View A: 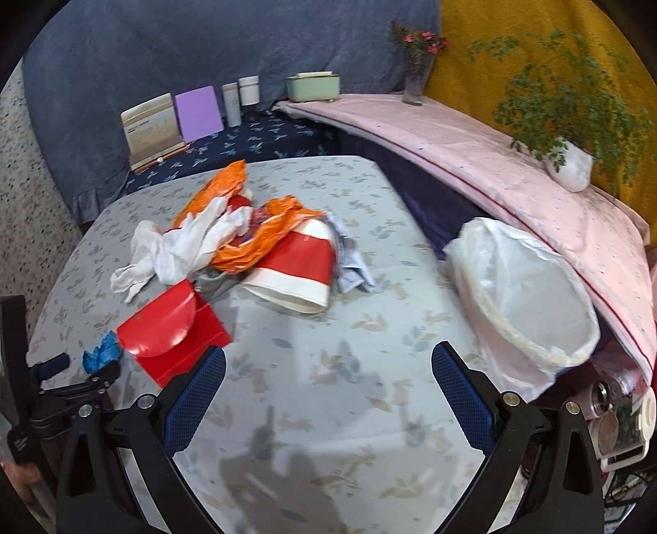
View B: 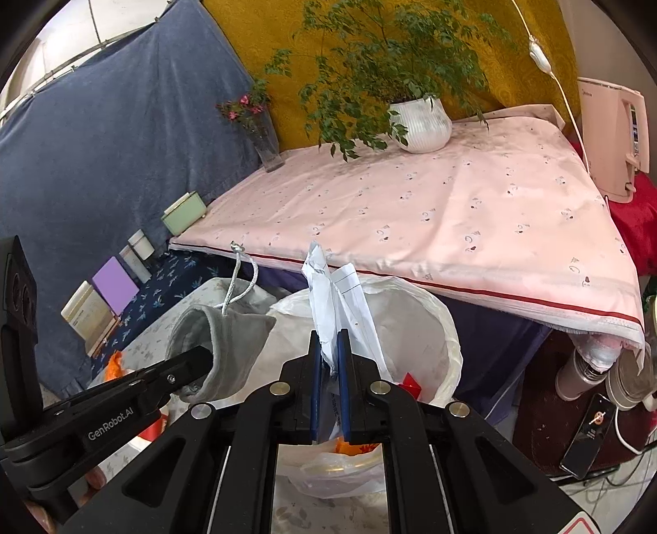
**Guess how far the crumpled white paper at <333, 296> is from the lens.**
12.8 cm.

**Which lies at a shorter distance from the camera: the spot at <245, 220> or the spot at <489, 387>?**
The spot at <489, 387> is closer.

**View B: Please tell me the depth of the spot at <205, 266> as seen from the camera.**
Its depth is about 85.3 cm.

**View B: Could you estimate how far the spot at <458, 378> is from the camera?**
The depth is 17.3 cm.

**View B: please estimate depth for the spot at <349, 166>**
Estimated at 65.1 cm.

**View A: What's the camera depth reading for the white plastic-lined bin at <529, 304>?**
About 35.0 cm.

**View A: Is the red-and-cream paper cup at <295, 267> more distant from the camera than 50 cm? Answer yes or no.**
no

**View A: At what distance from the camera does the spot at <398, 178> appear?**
Roughly 71.5 cm.

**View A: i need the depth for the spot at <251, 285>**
Maybe 23.5 cm.

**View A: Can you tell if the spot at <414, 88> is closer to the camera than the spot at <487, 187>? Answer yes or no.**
no

